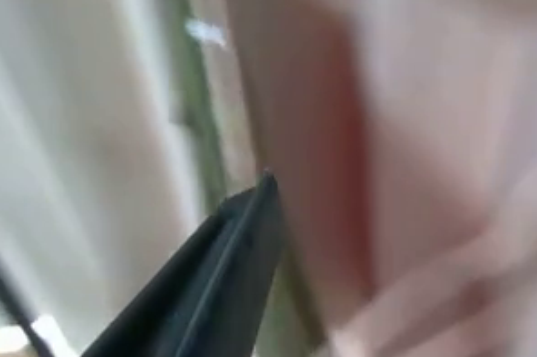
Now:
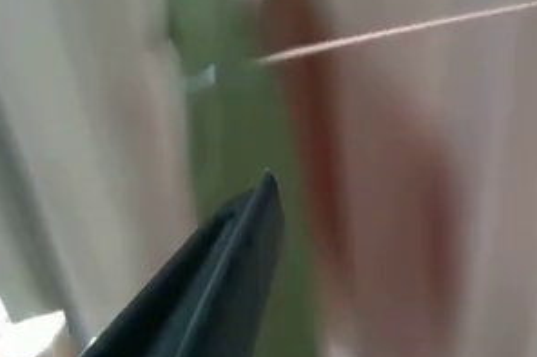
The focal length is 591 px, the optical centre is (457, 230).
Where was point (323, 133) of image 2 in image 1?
[359, 203]
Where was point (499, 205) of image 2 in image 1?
out of view
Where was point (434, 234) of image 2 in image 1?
[473, 302]
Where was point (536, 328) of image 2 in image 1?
out of view
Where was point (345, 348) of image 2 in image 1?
out of view
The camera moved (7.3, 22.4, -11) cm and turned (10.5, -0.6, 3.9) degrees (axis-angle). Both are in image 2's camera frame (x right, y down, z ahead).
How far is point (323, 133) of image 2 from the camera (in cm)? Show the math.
Match in image 1: (359, 203)
Lens distortion: small
Corrected for the turn = (359, 203) rotated by (-10.5, 0.6, -3.9) degrees = (367, 318)
Shift in y = 318 - 133 = 185 px
Pixels from centre = 318 - 230 = 88 px
Depth = (focal length * move down - pixels from centre * move ahead) / shift = (591 * 22.4 - 88 * (-11)) / 185 = (13238.4 - (-968)) / 185 = 14206.4 / 185 = 76.8 cm
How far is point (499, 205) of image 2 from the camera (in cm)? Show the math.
Match in image 1: out of view, so can't triangulate
Depth: about 80.3 cm
